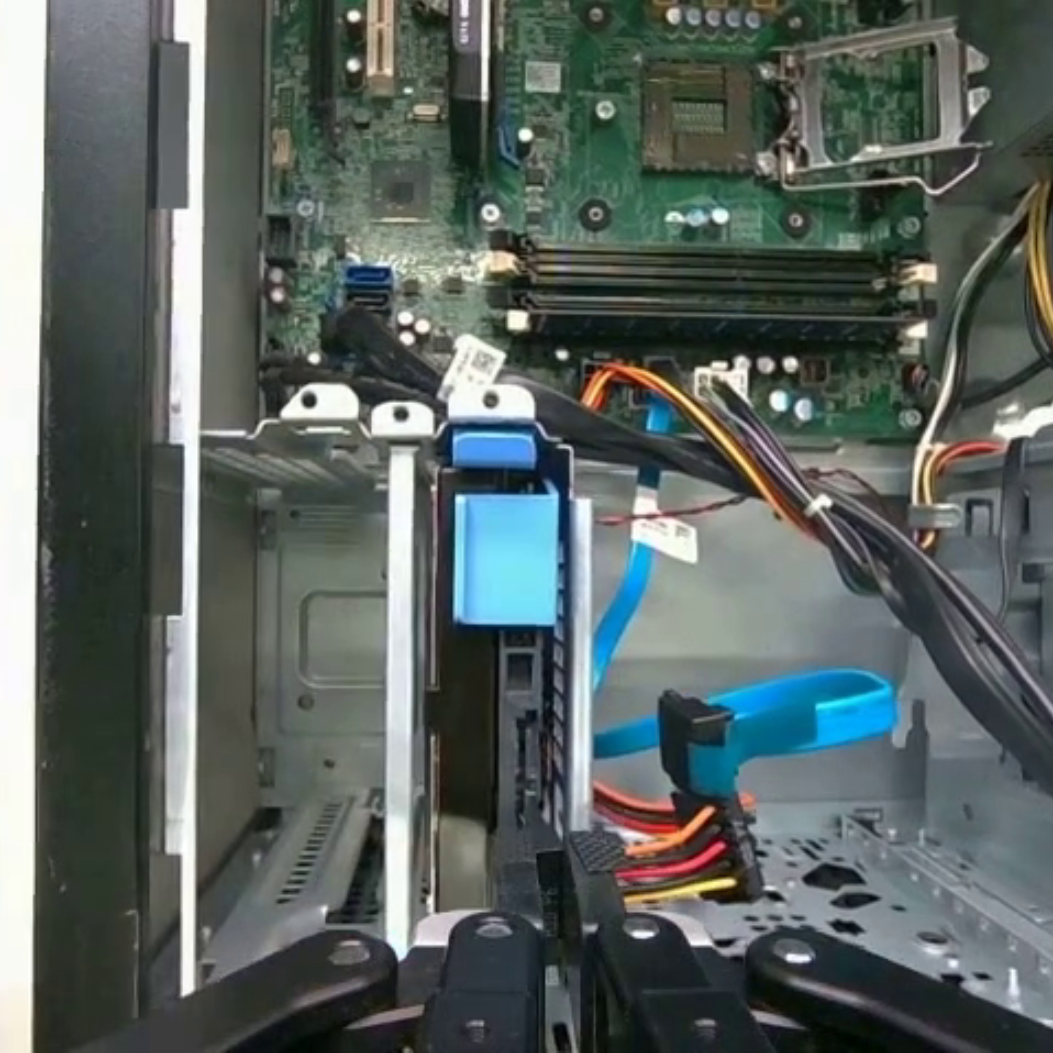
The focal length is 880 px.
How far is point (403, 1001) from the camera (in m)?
0.104
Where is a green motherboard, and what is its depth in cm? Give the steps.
Location: (629, 124)
Edges: (264, 219), (922, 219)
Size in the image = 922 - 264 = 658 px
Physical size ≈ 24.0 cm
Depth = focal length · physical size / size in the image = 880 · 24.0 / 658 = 32.1 cm
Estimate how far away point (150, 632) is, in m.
0.158
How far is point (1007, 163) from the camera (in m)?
0.302
